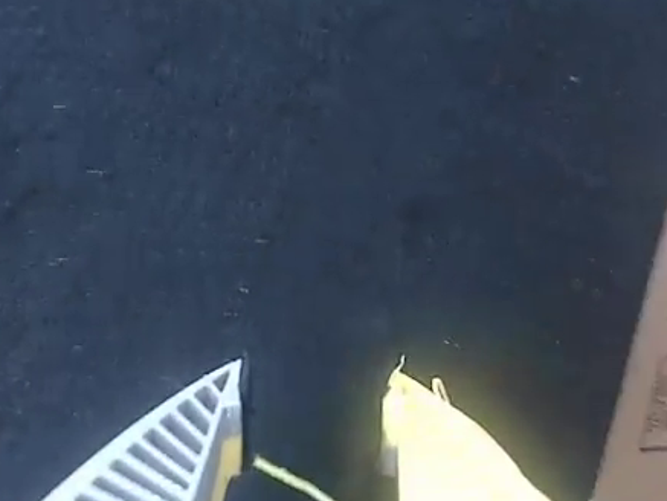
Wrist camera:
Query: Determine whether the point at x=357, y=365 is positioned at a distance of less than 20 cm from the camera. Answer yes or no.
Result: yes
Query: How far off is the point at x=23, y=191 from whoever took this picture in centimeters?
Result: 16.3 cm
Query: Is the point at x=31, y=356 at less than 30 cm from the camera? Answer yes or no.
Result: yes
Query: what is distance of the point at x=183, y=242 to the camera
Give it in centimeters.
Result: 16.5 cm
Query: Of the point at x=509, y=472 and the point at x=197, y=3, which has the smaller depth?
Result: the point at x=509, y=472
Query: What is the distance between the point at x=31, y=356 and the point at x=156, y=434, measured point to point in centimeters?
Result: 5.9 cm
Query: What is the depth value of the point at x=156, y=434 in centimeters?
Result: 10.7 cm
